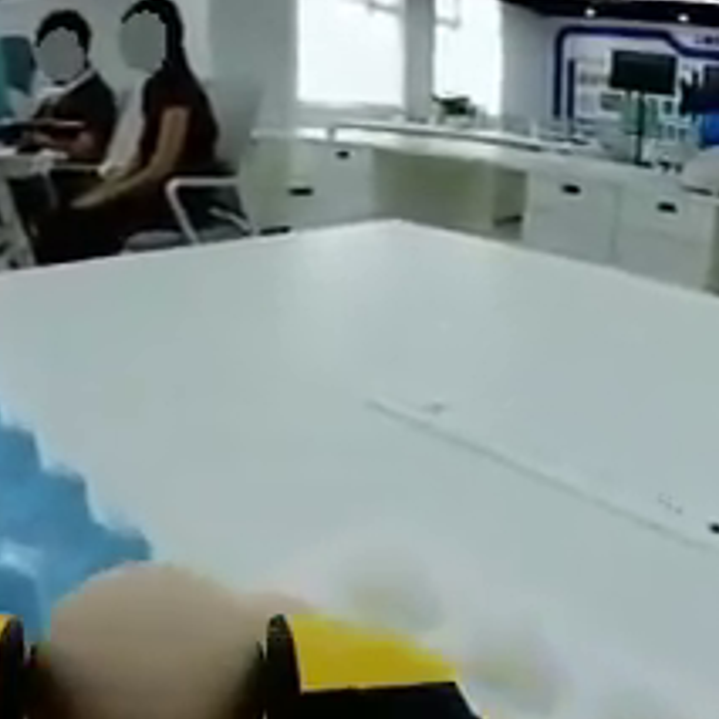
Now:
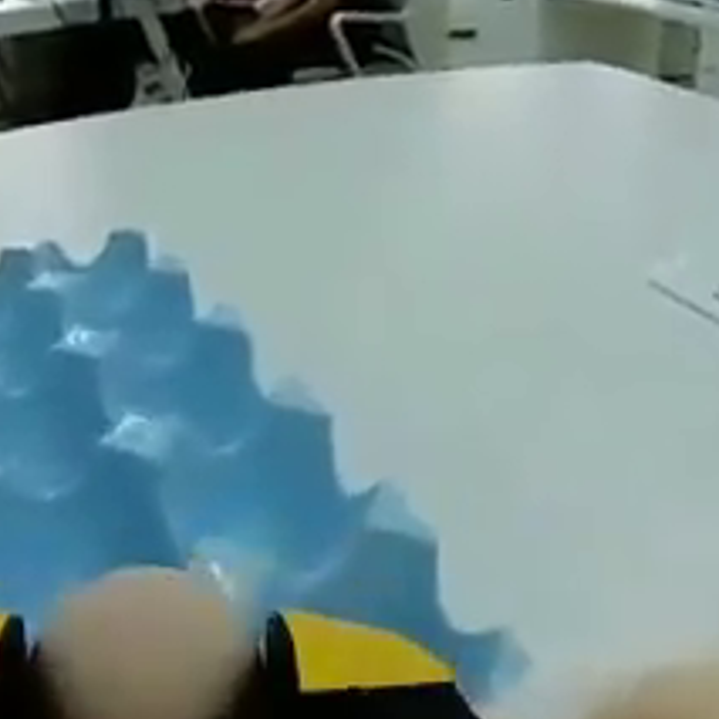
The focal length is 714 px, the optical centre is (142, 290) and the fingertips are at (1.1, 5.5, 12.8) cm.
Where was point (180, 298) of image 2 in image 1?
[30, 454]
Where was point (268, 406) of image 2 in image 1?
[103, 532]
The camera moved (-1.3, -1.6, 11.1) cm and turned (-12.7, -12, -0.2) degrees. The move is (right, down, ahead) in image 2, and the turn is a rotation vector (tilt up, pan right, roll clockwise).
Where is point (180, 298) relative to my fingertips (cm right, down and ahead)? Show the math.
Match in image 1: (30, 454)
Lens distortion: too large to triangulate
Depth by eye ≈ 25.7 cm
Right of the camera = (x - centre x) × depth / focal length = (180 - 142) × 25.7 / 714 = 1.4 cm
Down from the camera = (y - centre y) × depth / focal length = (298 - 290) × 25.7 / 714 = 0.3 cm
Offset = (right, down, depth) - fingertips = (1.4, 0.3, 25.7) - (1.1, 5.5, 12.8) = (0.3, -5.2, 12.9) cm
Between the fingers? no
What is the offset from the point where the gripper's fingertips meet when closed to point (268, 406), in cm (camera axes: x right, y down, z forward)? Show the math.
Match in image 1: (103, 532)
Lens distortion: too large to triangulate
Depth by eye ≈ 19.1 cm
Right of the camera = (x - centre x) × depth / focal length = (268 - 142) × 19.1 / 714 = 3.4 cm
Down from the camera = (y - centre y) × depth / focal length = (406 - 290) × 19.1 / 714 = 3.1 cm
Offset = (right, down, depth) - fingertips = (3.4, 3.1, 19.1) - (1.1, 5.5, 12.8) = (2.3, -2.4, 6.3) cm
Between the fingers? no
